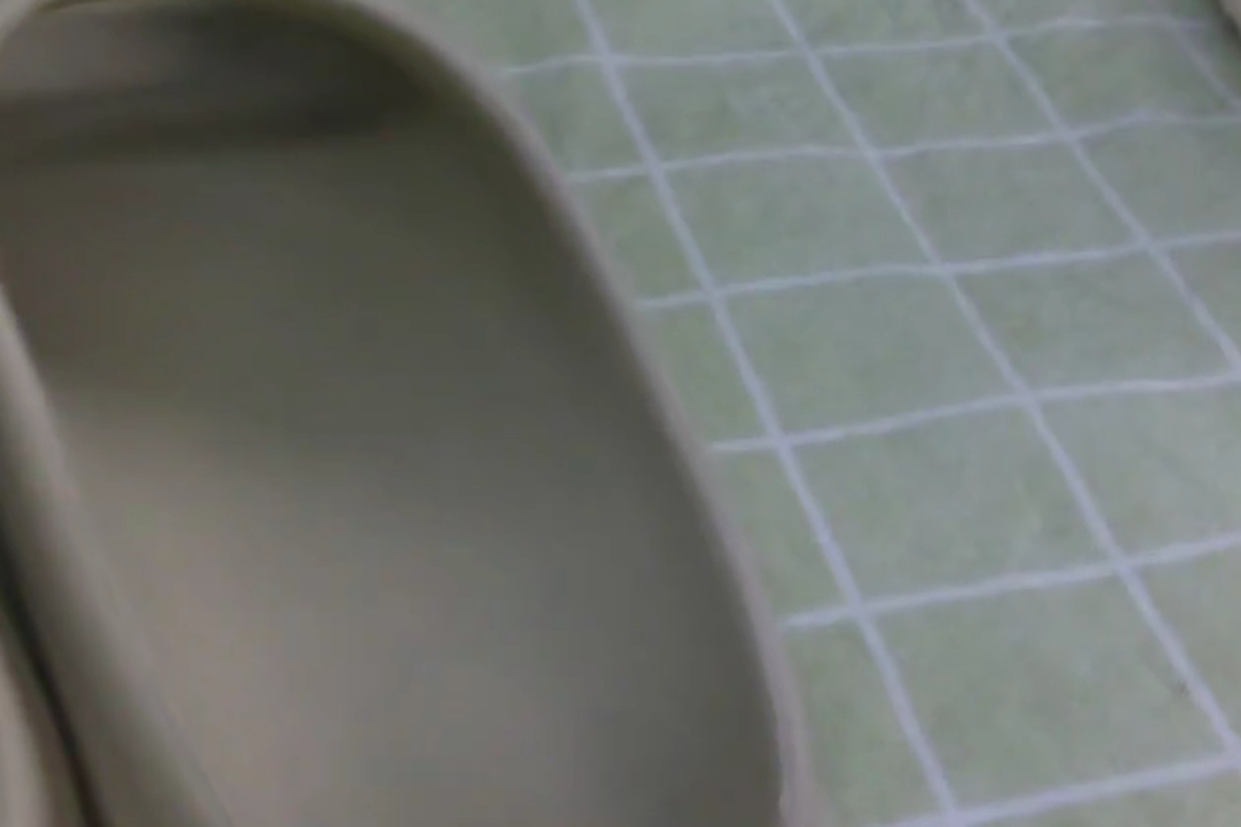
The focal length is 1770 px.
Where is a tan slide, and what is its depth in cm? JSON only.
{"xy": [288, 381], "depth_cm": 28.0}
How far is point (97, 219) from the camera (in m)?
0.306
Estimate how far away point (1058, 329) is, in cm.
34.3
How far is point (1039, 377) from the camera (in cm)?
33.0
